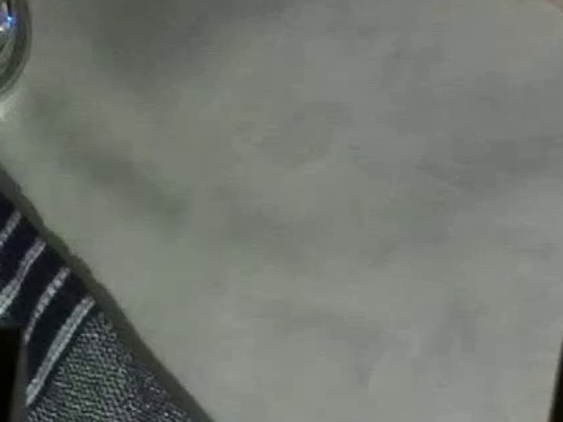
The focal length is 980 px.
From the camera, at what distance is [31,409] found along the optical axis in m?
0.496

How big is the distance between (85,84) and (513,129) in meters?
0.233

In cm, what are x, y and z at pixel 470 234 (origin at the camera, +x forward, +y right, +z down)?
(53.9, 9.7, 1.3)

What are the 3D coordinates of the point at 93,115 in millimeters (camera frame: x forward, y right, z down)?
(543, -106, -54)

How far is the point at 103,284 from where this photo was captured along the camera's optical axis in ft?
1.729

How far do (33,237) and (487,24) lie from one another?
0.892ft

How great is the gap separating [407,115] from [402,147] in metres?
0.018

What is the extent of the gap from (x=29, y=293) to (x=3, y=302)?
15 millimetres

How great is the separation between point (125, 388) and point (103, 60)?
0.606 feet

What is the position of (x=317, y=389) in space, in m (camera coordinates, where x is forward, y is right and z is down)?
(0.523, 0.018, 0.094)

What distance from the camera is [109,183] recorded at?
0.536 metres

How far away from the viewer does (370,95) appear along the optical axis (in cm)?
55.0

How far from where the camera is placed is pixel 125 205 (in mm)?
535

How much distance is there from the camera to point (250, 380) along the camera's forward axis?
0.522 meters

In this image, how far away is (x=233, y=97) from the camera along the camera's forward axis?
547 mm

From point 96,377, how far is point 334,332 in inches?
5.06

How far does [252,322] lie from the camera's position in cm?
52.7

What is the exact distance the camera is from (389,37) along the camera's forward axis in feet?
1.826
